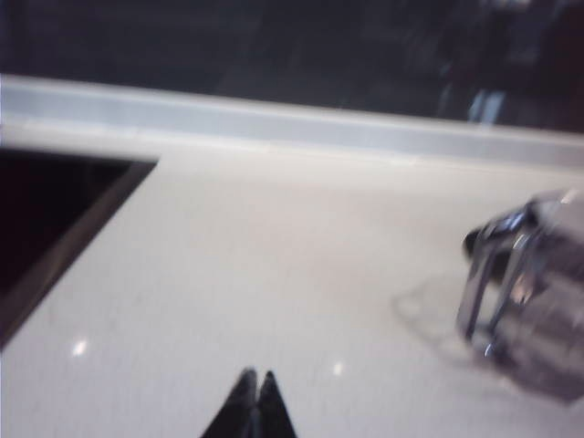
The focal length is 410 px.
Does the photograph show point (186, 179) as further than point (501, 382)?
Yes

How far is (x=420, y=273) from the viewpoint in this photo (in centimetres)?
35.8

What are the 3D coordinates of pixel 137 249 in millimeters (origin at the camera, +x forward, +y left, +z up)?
(346, 135, -25)

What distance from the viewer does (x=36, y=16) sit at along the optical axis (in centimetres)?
56.6

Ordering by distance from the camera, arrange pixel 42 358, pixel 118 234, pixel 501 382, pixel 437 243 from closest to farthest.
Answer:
pixel 42 358 < pixel 501 382 < pixel 118 234 < pixel 437 243

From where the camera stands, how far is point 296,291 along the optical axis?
0.32 meters

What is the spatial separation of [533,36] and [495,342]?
540mm

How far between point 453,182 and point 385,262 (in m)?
0.26

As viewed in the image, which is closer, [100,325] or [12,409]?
[12,409]

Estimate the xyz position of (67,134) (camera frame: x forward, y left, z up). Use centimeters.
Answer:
(59.0, 32.8, 12.1)

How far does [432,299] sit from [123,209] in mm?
296

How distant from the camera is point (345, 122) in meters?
0.62

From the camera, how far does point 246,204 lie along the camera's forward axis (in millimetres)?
443

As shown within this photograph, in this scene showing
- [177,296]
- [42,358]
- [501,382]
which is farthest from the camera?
[177,296]

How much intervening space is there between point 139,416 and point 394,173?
0.46m

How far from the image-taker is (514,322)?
252 mm

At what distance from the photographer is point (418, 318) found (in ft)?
0.99

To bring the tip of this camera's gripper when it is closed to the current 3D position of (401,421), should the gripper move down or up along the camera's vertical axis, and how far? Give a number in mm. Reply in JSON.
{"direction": "down", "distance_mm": 71}

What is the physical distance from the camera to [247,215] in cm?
41.9

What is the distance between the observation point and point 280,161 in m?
0.58

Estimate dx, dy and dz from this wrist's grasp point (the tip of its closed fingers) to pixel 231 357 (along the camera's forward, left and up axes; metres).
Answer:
(0.157, 0.032, -0.045)

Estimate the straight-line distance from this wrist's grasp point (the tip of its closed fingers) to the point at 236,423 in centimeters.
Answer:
1.6

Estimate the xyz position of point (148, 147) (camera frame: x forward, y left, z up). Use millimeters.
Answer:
(578, 211, 101)

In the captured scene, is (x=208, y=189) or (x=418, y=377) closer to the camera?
(x=418, y=377)

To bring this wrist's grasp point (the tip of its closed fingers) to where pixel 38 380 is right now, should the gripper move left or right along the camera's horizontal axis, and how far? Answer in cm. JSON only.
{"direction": "left", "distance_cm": 13.1}

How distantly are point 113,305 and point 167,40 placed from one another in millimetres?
440

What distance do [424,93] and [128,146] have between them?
1.453ft
